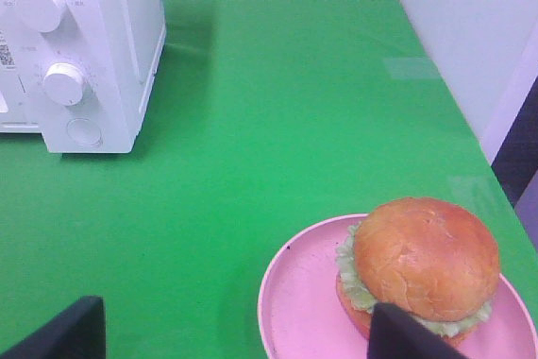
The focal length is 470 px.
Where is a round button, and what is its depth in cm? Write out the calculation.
Position in the image: (83, 131)
Edge pixels: (68, 132), (100, 132)
Apparent span = 100 − 68 = 32 px
Physical span ≈ 3.3 cm
Depth = focal length × physical span ÷ apparent span = 470 × 3.3 ÷ 32 = 48.5 cm
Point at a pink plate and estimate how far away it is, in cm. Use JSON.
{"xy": [315, 349], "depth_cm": 37.3}
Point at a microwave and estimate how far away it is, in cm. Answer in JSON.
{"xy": [62, 70], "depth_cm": 43.4}
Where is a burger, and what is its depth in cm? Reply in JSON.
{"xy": [423, 255], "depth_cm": 31.9}
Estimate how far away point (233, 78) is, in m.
0.646
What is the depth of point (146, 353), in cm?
37.5
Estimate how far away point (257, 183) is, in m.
0.506
